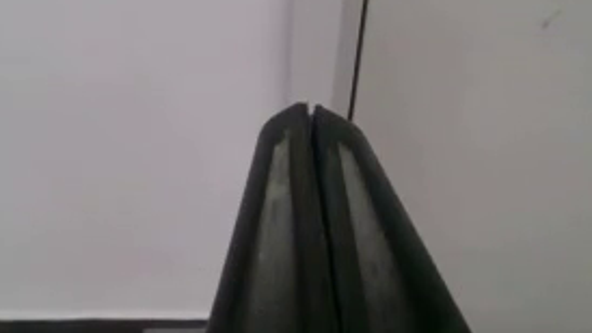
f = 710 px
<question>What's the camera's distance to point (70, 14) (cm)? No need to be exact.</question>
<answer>about 58 centimetres</answer>
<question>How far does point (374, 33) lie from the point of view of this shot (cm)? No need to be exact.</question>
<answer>about 30 centimetres</answer>
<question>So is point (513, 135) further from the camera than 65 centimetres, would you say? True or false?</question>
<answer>false</answer>
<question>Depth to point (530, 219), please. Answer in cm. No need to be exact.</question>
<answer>about 39 centimetres</answer>
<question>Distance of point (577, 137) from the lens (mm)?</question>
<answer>about 352 millimetres</answer>
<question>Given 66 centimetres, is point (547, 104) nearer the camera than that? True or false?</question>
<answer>true</answer>
